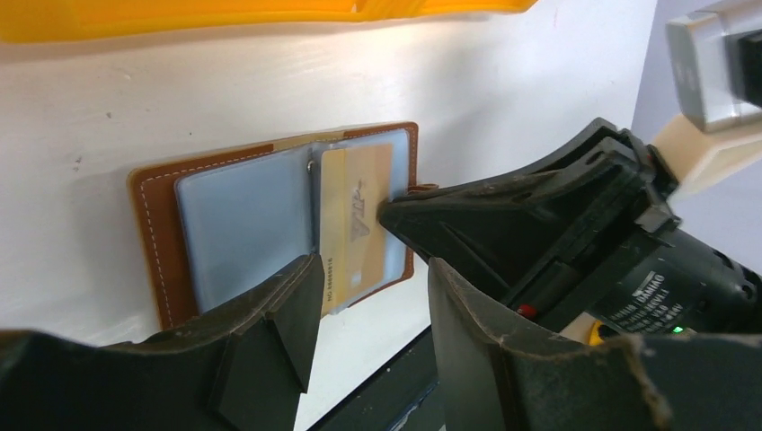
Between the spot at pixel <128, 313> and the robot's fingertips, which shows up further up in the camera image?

the robot's fingertips

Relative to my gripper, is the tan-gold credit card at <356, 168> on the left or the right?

left

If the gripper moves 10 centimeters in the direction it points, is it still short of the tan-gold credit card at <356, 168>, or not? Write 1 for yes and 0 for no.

0

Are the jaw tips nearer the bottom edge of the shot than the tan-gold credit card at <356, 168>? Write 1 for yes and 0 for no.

1

